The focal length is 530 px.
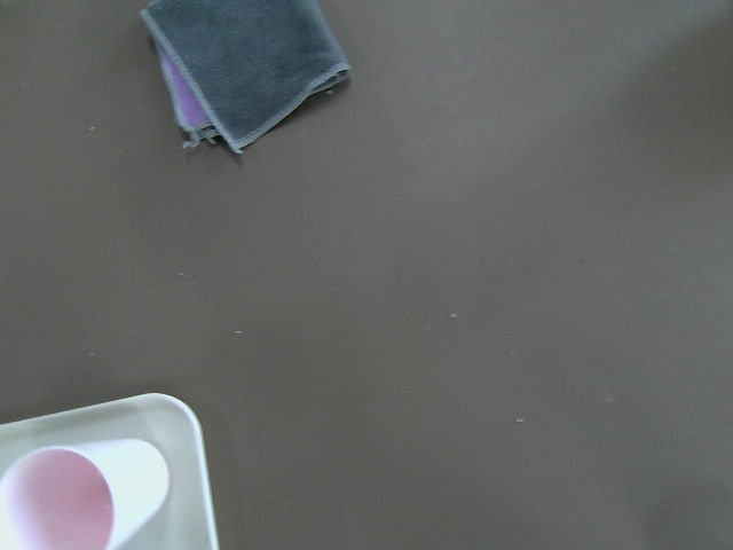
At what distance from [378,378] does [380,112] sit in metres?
0.191

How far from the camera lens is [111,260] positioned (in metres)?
0.394

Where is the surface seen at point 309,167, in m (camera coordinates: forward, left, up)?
(0.387, 0.042, 0.077)

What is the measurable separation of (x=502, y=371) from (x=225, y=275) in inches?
8.10

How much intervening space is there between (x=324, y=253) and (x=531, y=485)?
207 millimetres

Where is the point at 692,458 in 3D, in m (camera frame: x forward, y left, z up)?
(0.335, -0.206, -0.118)

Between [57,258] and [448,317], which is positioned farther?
[57,258]

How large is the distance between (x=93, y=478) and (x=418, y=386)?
0.766 feet

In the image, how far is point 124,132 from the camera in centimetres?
40.6

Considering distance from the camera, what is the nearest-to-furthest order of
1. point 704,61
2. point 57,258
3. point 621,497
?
point 621,497, point 704,61, point 57,258

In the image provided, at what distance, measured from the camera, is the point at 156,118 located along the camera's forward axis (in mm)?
404

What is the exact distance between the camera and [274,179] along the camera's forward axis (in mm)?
388

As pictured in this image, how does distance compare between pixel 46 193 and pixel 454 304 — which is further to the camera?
pixel 46 193

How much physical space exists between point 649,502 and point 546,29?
328mm

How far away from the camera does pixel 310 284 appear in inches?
14.79

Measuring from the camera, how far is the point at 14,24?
42.8 cm

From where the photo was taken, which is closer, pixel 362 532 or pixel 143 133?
pixel 362 532

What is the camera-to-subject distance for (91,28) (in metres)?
0.421

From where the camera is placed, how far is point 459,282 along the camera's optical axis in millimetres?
365

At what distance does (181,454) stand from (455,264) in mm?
232

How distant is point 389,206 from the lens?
0.377 m

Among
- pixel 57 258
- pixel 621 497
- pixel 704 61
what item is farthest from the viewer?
pixel 57 258

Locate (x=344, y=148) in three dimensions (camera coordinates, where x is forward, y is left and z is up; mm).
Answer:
(386, 17, 91)
